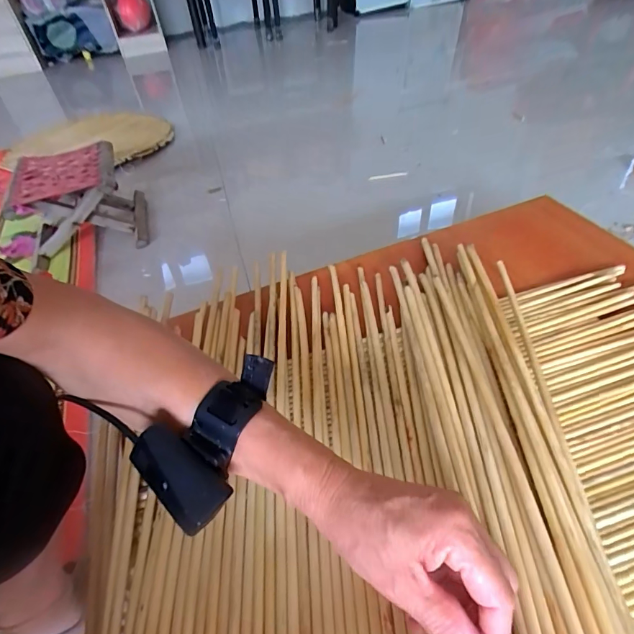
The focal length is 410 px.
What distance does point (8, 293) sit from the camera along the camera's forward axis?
248 millimetres

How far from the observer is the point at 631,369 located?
0.42 meters

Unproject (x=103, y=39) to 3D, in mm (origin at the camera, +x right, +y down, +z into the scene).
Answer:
(-969, -1252, 1960)

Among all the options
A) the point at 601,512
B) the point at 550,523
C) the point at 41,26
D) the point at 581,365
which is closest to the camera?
the point at 550,523

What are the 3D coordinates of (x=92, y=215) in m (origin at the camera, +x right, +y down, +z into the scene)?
(-0.545, -0.242, 1.017)

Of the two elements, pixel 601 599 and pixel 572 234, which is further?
pixel 572 234

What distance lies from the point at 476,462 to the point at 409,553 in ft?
0.48

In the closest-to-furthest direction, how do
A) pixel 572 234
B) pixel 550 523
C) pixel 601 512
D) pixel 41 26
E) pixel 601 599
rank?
pixel 601 599, pixel 550 523, pixel 601 512, pixel 572 234, pixel 41 26

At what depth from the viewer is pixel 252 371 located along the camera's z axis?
0.30 meters

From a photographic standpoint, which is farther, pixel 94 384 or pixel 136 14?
pixel 136 14

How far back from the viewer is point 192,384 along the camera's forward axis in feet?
0.96

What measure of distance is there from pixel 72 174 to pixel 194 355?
90.5cm

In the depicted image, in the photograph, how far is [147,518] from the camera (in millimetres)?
347

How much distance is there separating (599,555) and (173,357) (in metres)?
0.33

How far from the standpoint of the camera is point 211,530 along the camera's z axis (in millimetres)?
325

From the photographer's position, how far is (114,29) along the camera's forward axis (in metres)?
1.96

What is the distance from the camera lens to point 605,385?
41.2cm

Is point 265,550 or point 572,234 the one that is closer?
point 265,550

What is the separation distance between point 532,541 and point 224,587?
0.764ft

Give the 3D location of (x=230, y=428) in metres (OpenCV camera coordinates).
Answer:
(-0.059, 0.077, 0.275)

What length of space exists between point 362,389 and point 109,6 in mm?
2281

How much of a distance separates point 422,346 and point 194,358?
0.24 meters

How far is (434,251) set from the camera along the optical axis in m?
0.57
